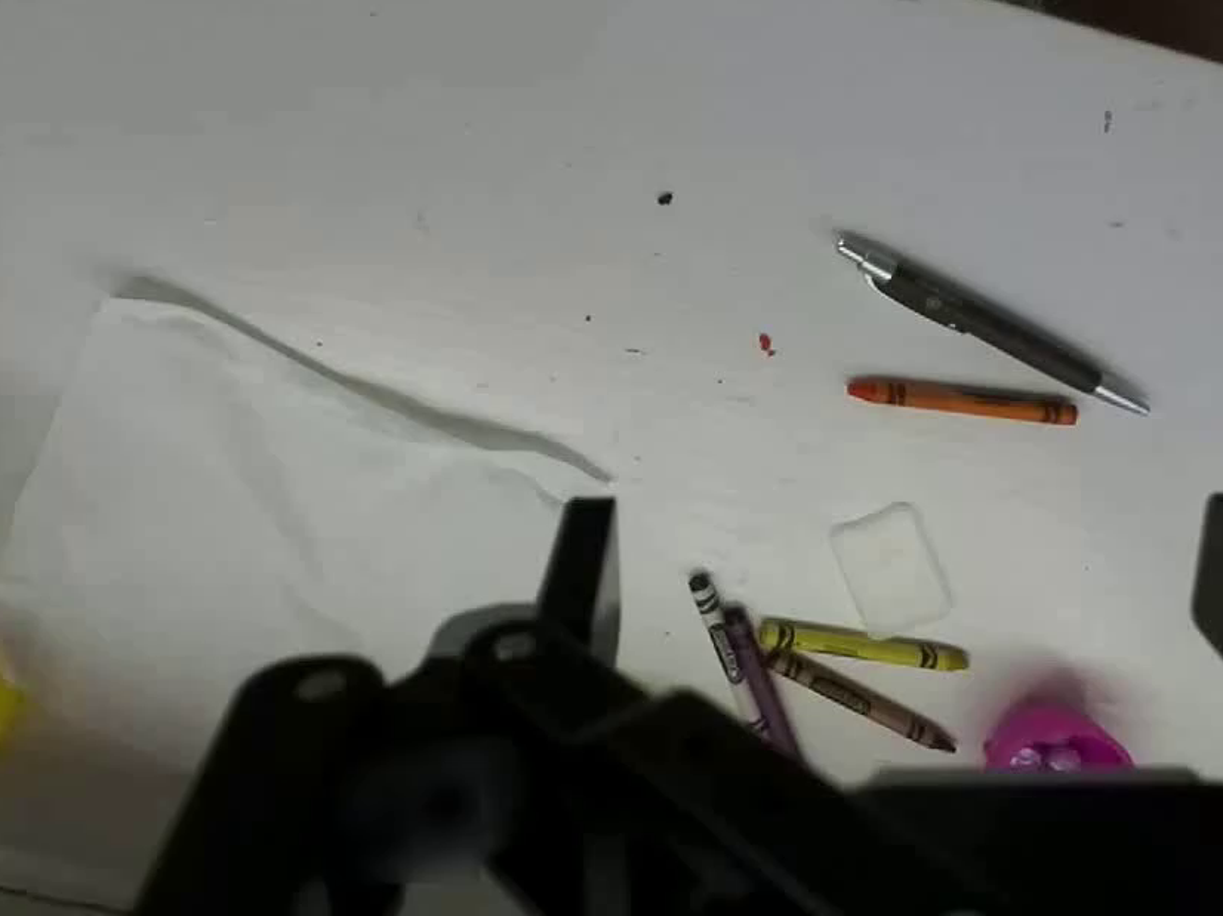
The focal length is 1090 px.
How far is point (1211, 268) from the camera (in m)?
0.409
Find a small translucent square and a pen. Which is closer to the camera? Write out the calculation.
Small translucent square: at (896, 585), depth ≈ 44.5 cm
Pen: at (902, 281), depth ≈ 40.1 cm
Depths: 40.1 < 44.5
Closer to the camera: pen
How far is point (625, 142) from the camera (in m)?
0.396
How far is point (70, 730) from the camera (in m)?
0.463
